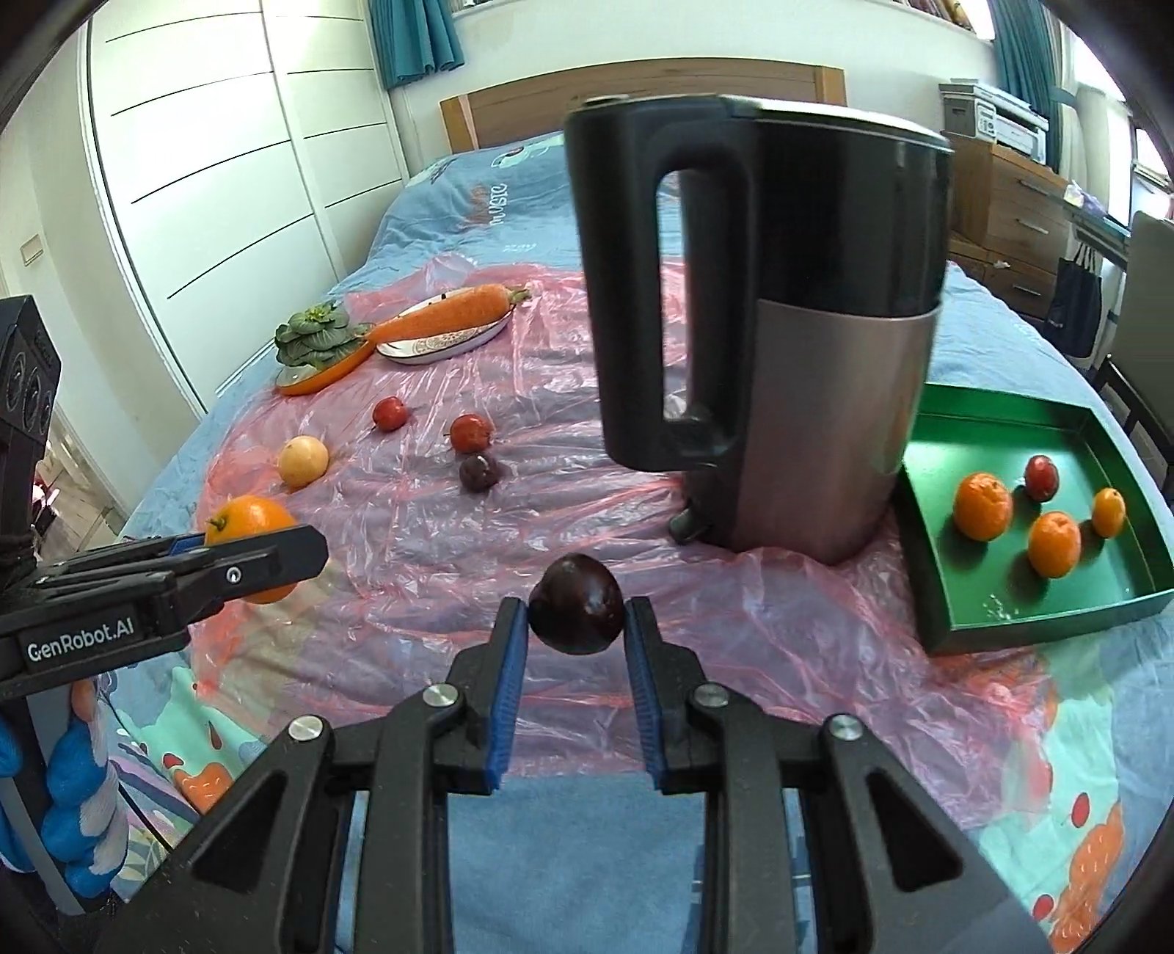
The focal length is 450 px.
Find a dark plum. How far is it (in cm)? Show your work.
Location: (578, 604)
Endpoints: (551, 647), (607, 568)
Span in the image = sqrt((607 - 551)^2 + (647 - 568)^2) = 97 px
Actual span: about 2.6 cm
Distance = focal length * actual span / span in the image = 450 * 2.6 / 97 = 12.1 cm
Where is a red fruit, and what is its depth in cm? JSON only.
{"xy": [470, 431], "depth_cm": 34.4}
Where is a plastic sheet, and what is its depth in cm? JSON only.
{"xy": [573, 412], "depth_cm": 35.5}
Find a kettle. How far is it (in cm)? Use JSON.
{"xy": [771, 316], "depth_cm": 15.4}
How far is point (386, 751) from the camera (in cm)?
6.2
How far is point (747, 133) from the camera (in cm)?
10.4
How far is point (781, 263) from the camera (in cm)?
13.7
